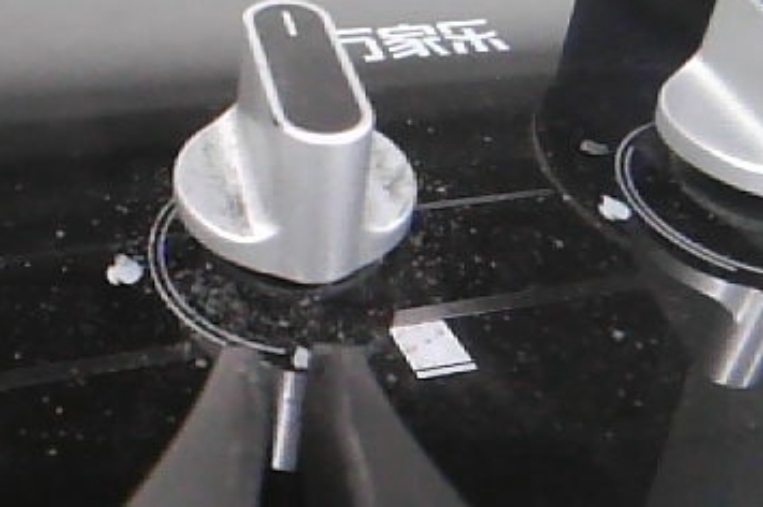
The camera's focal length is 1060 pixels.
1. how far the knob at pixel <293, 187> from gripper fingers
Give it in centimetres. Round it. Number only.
6
